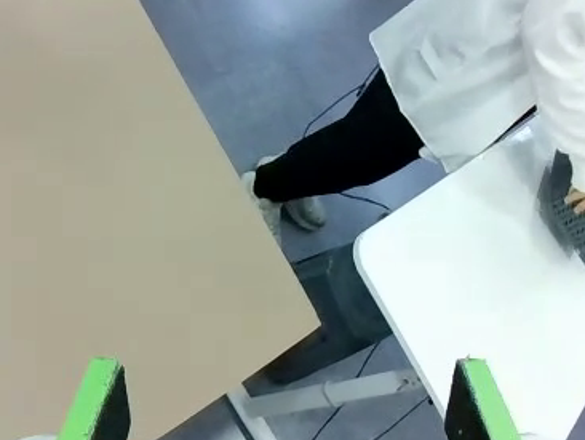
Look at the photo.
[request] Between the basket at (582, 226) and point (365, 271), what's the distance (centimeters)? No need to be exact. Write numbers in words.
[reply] sixty-five centimetres
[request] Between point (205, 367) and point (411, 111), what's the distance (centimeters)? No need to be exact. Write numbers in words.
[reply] seventy-eight centimetres
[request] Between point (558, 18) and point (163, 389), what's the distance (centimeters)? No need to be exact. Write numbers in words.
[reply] eighty-six centimetres
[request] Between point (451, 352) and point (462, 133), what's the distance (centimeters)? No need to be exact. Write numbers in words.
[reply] fifty centimetres
